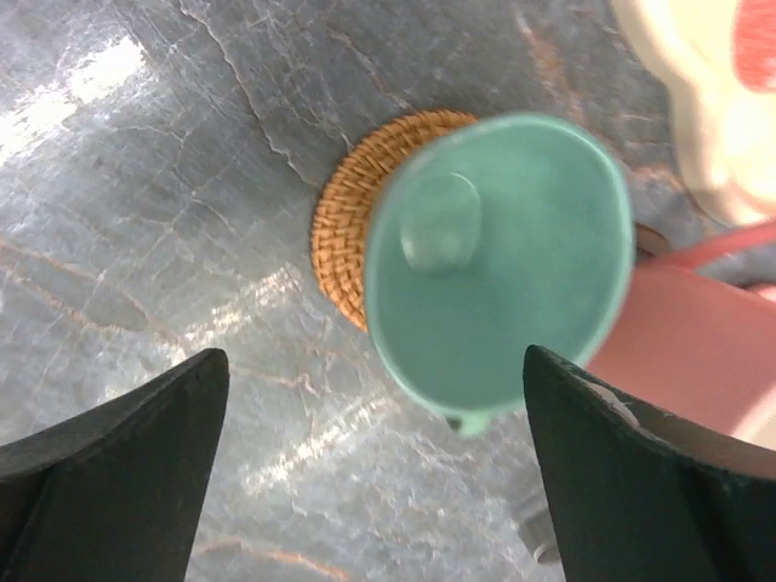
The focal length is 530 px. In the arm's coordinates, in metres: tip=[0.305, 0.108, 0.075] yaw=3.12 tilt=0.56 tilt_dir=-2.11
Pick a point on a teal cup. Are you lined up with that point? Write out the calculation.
Teal cup: pixel (498, 243)
Spot straight below the gripper: (373, 357)
Gap right in the image ≈ 0.067 m
Gap up in the image ≈ 0.012 m
Image right, in the arm's axes = (cos(yaw), sin(yaw)) = (cos(3.12), sin(3.12)) = (-1.000, 0.022)
Image up, in the arm's axes = (-sin(yaw), cos(yaw)) = (-0.022, -1.000)
Move = gap right × image right + gap up × image up = 0.067 × (-1.000, 0.022) + 0.012 × (-0.022, -1.000) = (-0.067, -0.011) m
New position = tip + move = (0.305, 0.108) + (-0.067, -0.011) = (0.238, 0.097) m
Distance to move = √((-0.067)² + (-0.011)²) = 0.068 m
Lined up (within 0.02 m)? 0.068 ≥ 0.02, so no
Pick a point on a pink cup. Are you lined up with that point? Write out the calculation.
Pink cup: pixel (759, 369)
Spot straight below the gripper: (373, 357)
Gap right in the image ≈ 0.112 m
Gap up in the image ≈ -0.008 m
Image right, in the arm's axes = (cos(yaw), sin(yaw)) = (cos(3.12), sin(3.12)) = (-1.000, 0.022)
Image up, in the arm's axes = (-sin(yaw), cos(yaw)) = (-0.022, -1.000)
Move = gap right × image right + gap up × image up = 0.112 × (-1.000, 0.022) + (-0.008) × (-0.022, -1.000) = (-0.112, 0.010) m
New position = tip + move = (0.305, 0.108) + (-0.112, 0.010) = (0.193, 0.118) m
Distance to move = √((-0.112)² + 0.010²) = 0.112 m
Lined up (within 0.02 m)? 0.112 ≥ 0.02, so no
